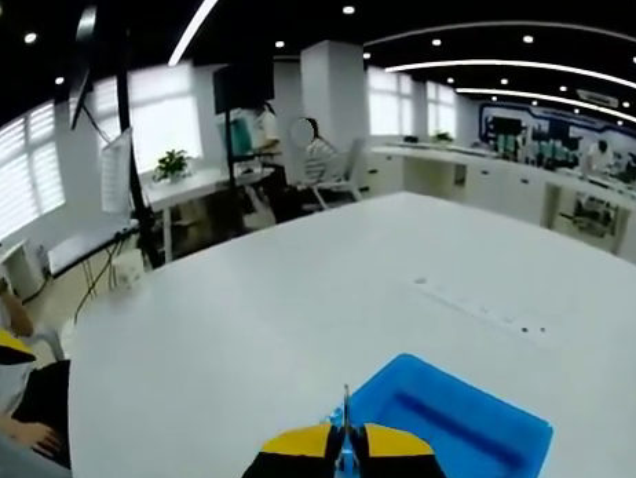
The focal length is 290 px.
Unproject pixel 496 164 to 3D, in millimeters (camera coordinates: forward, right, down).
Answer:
(2195, 1550, -725)

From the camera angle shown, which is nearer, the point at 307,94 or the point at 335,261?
the point at 335,261

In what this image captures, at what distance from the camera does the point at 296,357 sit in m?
0.336

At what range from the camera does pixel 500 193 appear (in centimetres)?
211.0

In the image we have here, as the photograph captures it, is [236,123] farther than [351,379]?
Yes

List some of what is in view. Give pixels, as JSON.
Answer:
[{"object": "seated person", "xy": [0, 386]}, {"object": "tweezers", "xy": [346, 411]}]

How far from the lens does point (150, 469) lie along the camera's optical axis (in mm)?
185

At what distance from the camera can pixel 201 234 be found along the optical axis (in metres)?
2.510

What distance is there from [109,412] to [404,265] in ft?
1.797

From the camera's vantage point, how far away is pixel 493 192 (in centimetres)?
216.8

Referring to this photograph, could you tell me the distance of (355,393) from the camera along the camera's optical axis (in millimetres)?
223

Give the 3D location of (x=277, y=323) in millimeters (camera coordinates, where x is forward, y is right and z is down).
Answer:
(406, -60, 120)

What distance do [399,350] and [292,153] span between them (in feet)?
7.117

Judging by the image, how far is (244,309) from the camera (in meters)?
0.447

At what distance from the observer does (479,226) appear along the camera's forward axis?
0.721 metres

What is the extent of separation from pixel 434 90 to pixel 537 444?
6.302 m

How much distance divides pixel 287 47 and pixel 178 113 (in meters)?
1.860

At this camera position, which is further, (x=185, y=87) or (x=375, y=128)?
(x=375, y=128)
